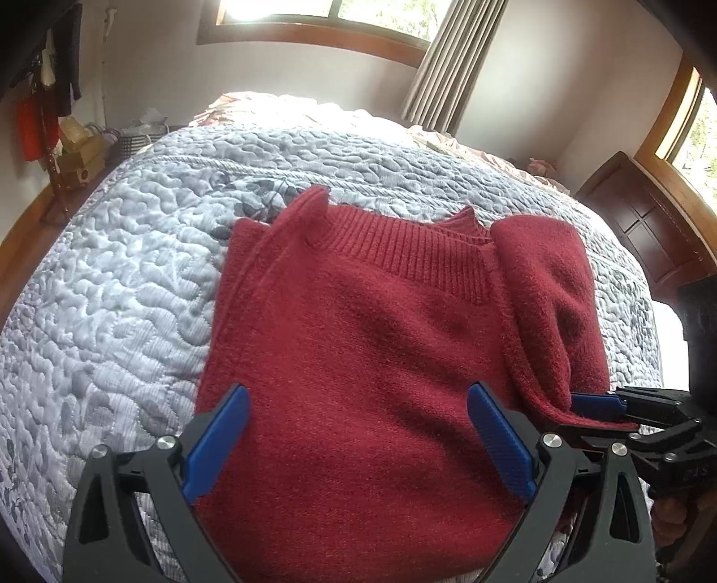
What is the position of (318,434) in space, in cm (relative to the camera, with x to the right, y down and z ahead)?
(-2.1, 6.8, 13.3)

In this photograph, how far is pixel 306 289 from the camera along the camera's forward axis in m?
0.183

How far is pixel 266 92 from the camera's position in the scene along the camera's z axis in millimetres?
1259

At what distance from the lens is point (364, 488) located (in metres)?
0.124

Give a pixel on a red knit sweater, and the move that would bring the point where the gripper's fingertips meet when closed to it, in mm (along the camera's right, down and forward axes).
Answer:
(359,341), offset (1, -11, 46)

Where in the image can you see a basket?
(135, 140)

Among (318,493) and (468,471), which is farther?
(468,471)

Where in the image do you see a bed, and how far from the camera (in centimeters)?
[403, 148], 33.9 centimeters

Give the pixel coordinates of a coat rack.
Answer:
(49, 90)

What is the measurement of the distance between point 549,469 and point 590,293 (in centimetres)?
22.2

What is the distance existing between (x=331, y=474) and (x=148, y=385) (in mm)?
115

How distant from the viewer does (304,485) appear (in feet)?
0.375

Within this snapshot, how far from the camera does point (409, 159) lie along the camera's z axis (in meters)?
0.322

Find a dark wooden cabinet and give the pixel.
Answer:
(641, 224)

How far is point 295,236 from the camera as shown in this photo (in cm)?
19.6

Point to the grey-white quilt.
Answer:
(112, 292)

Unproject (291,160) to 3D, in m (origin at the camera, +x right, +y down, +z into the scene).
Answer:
(-0.078, -0.171, 0.287)

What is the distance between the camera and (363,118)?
37.63 inches

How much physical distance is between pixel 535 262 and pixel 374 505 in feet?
0.708

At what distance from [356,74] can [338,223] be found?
1613mm

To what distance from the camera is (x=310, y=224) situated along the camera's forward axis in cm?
21.0

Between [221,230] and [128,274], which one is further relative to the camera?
[221,230]

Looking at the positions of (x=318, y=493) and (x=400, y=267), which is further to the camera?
(x=400, y=267)
